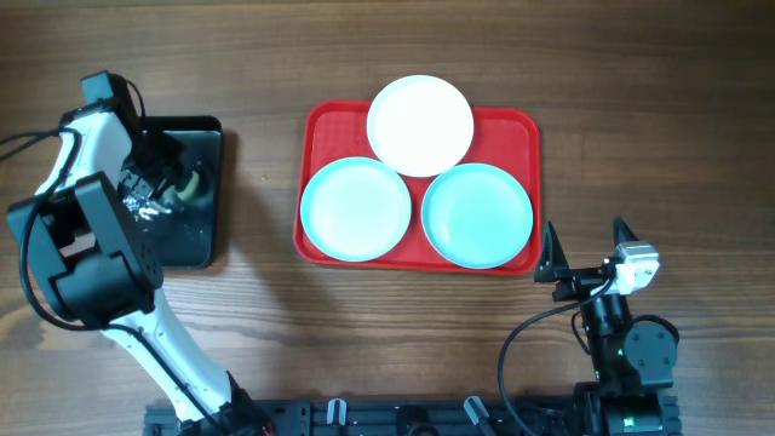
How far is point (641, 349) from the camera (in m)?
0.586
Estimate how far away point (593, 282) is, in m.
0.684
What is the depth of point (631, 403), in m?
0.640
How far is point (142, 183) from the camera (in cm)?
85.2
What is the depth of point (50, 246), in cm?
50.4
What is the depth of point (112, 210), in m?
0.509
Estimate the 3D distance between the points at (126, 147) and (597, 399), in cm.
63.5
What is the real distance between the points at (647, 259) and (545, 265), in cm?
12.4
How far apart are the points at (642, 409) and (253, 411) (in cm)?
47.8
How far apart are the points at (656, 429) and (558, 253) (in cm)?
22.5
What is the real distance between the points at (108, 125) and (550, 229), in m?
0.556
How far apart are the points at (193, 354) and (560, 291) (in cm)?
45.9
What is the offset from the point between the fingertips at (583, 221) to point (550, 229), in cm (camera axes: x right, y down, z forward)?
-5.0, 1.1, -2.2
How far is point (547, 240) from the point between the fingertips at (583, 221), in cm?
5.7
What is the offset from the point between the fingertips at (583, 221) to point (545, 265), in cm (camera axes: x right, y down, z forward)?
-5.3, 5.9, -1.0
